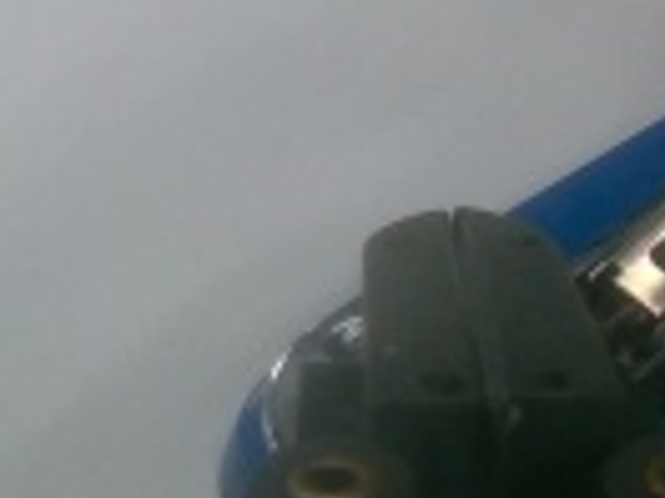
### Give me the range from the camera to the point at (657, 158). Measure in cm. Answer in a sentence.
From the viewpoint of this photo, the point at (657, 158) is 16.1 cm away.

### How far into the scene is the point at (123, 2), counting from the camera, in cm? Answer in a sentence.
The point at (123, 2) lies at roughly 19.7 cm from the camera.

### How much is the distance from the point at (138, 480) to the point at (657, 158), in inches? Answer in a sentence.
The estimated distance from the point at (657, 158) to the point at (138, 480) is 3.4 in.

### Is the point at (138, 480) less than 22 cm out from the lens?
yes

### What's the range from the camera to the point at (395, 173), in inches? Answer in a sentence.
Measured from the camera, the point at (395, 173) is 6.8 in away.

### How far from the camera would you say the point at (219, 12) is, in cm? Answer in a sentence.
From the lens, the point at (219, 12) is about 19.7 cm away.

